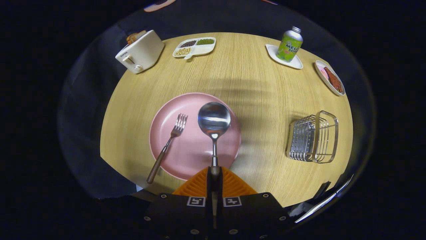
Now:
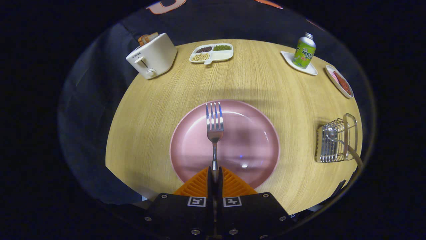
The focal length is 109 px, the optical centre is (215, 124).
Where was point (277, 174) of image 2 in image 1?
[242, 164]
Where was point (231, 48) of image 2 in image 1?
[213, 41]
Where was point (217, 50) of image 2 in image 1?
[200, 44]
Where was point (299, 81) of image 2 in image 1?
[278, 74]
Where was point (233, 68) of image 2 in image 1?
[211, 61]
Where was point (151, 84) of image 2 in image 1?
[138, 78]
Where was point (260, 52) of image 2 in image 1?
[243, 45]
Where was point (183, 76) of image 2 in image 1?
[165, 70]
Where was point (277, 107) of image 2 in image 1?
[247, 100]
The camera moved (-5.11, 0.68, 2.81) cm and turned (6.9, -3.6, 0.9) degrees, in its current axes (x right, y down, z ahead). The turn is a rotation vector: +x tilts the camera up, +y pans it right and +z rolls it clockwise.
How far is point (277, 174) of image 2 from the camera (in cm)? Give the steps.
Same point in image 1: (242, 164)
Lens distortion: too large to triangulate
Depth by eye: about 17.4 cm
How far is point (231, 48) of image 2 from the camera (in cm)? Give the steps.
Same point in image 1: (213, 41)
Lens distortion: too large to triangulate
Depth by eye: about 32.2 cm
